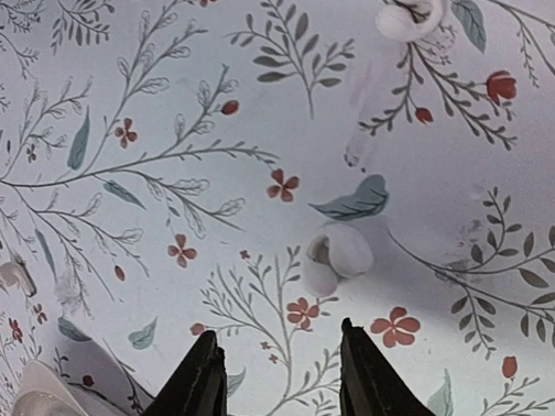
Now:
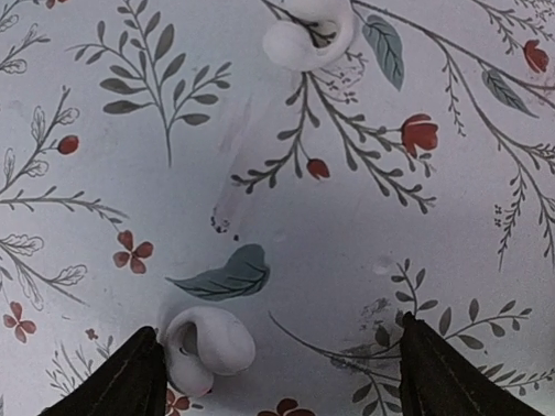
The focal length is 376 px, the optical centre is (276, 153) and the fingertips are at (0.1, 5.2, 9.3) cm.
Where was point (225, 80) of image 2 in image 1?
[350, 52]
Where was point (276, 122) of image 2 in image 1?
[391, 81]
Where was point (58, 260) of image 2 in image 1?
[221, 196]
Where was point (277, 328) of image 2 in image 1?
[393, 243]
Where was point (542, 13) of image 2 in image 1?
out of view
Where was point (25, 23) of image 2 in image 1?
[184, 19]
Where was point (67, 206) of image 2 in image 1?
[230, 153]
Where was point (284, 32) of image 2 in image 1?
[391, 13]
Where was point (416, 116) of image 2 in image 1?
[498, 72]
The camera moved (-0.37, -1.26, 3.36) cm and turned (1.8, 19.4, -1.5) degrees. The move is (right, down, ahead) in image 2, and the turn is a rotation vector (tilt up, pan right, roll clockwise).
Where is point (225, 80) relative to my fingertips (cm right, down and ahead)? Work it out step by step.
Match in image 1: (350, 52)
Lens distortion: too large to triangulate
Depth by eye ≈ 10.4 cm
Right of the camera = (x - centre x) · depth / focal length = (225 - 276) · 10.4 / 376 = -1.4 cm
Down from the camera = (y - centre y) · depth / focal length = (80 - 153) · 10.4 / 376 = -2.0 cm
Offset = (right, down, depth) - fingertips = (-1.4, -2.0, 10.4) - (0.1, 5.2, 9.3) = (-1.5, -7.2, 1.1) cm
Between the fingers? no
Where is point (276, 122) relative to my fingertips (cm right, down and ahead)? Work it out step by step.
Match in image 1: (391, 81)
Lens distortion: too large to triangulate
Depth by eye ≈ 10.2 cm
Right of the camera = (x - centre x) · depth / focal length = (276 - 276) · 10.2 / 376 = 0.0 cm
Down from the camera = (y - centre y) · depth / focal length = (122 - 153) · 10.2 / 376 = -0.8 cm
Offset = (right, down, depth) - fingertips = (0.0, -0.8, 10.2) - (0.1, 5.2, 9.3) = (-0.1, -6.0, 0.9) cm
Between the fingers? no
